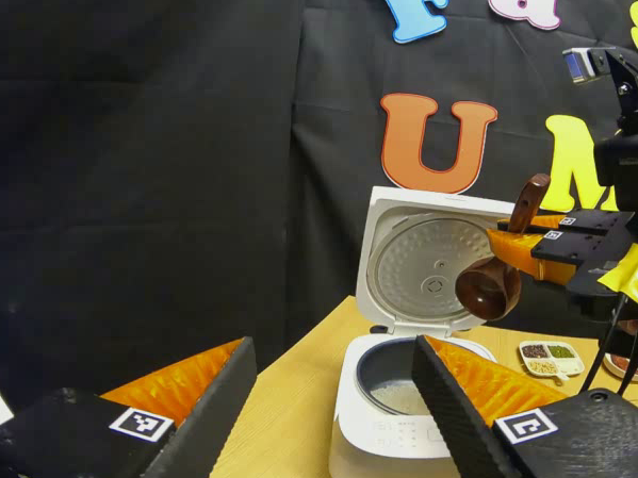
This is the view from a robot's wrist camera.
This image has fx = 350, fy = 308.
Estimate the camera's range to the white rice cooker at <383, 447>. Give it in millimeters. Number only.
271
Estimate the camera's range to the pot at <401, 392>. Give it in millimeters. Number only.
489
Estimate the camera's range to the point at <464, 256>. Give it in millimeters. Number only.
455
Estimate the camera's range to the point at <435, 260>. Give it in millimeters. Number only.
467
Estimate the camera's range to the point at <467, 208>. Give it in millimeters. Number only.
405
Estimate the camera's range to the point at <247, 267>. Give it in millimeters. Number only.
961
